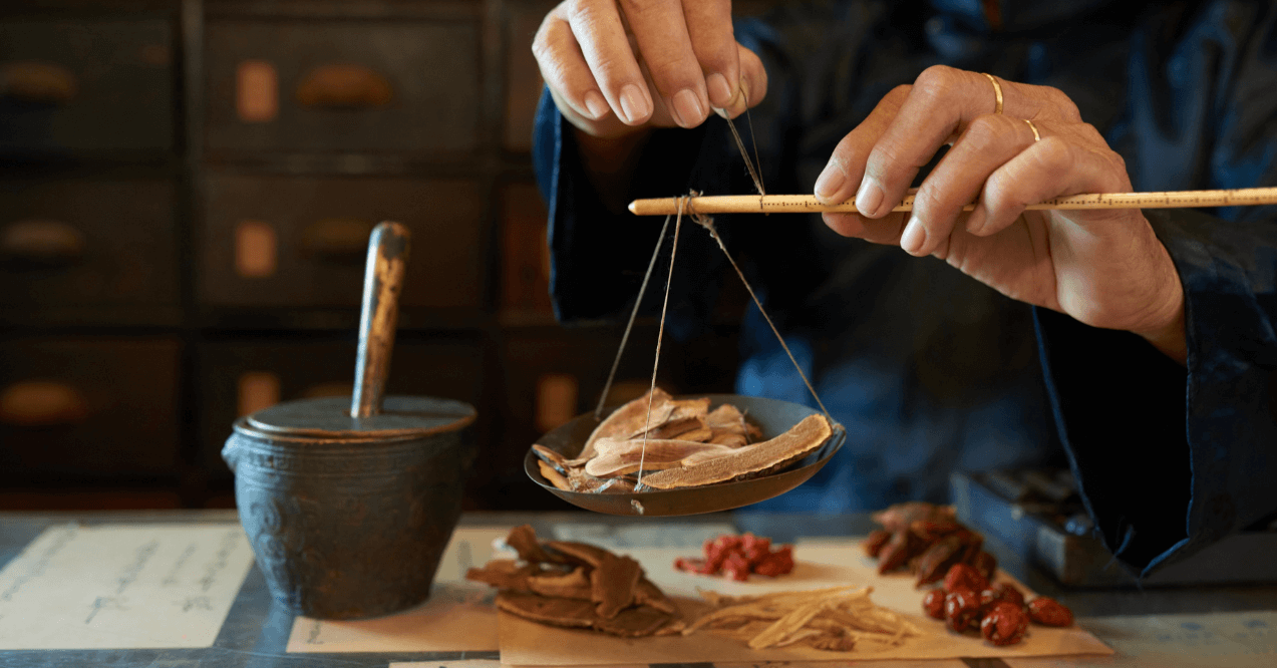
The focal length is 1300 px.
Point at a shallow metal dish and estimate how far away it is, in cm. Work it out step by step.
Location: (692, 494)
Edges: (534, 481), (841, 446)
Size in the image = √((841 − 534)² + (481 − 446)²) = 309 px
Real size ≈ 12.3 cm
Depth = focal length × real size / size in the image = 1300 × 12.3 / 309 = 51.7 cm
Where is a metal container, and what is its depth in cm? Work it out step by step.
Location: (352, 476)
Edges: (326, 615), (402, 228)
Size in the image = √((402 − 326)² + (615 − 228)²) = 394 px
Real size ≈ 18.9 cm
Depth = focal length × real size / size in the image = 1300 × 18.9 / 394 = 62.4 cm
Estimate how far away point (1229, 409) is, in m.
0.630
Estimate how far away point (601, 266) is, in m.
0.788
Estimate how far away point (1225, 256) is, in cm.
63.1
